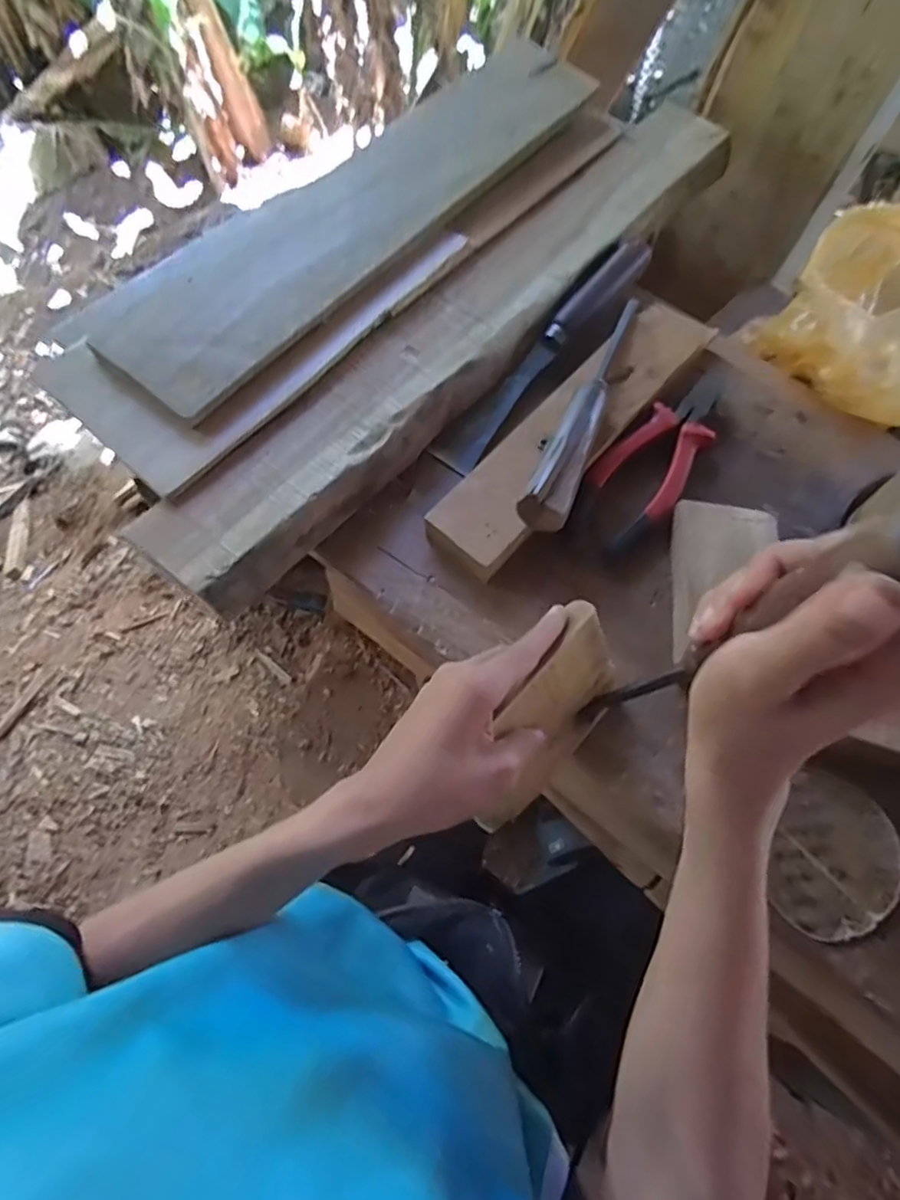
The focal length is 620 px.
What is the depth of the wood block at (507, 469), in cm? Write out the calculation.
Edges: (678, 312), (451, 554)
Actual size parallel to the image plane ≈ 24.7 cm
Size in pixels = √((678 − 451)² + (554 − 312)²) = 332 px
Distance = focal length × actual size ÷ size in pixels = 620 × 24.7 ÷ 332 = 46.1 cm
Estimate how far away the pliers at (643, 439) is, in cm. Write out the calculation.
Edges: (723, 378), (568, 535)
Actual size parallel to the image plane ≈ 16.5 cm
Size in pixels = √((723 − 568)² + (535 − 378)²) = 221 px
Distance = focal length × actual size ÷ size in pixels = 620 × 16.5 ÷ 221 = 46.3 cm
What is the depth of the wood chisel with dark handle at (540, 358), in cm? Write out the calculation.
Edges: (641, 240), (445, 465)
Actual size parallel to the image plane ≈ 24.0 cm
Size in pixels = √((641 − 445)² + (465 − 240)²) = 298 px
Distance = focal length × actual size ÷ size in pixels = 620 × 24.0 ÷ 298 = 49.9 cm
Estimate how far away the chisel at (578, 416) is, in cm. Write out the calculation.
Edges: (639, 301), (528, 528)
Actual size parallel to the image plane ≈ 18.2 cm
Size in pixels = √((639 − 528)² + (528 − 301)²) = 253 px
Distance = focal length × actual size ÷ size in pixels = 620 × 18.2 ÷ 253 = 44.6 cm
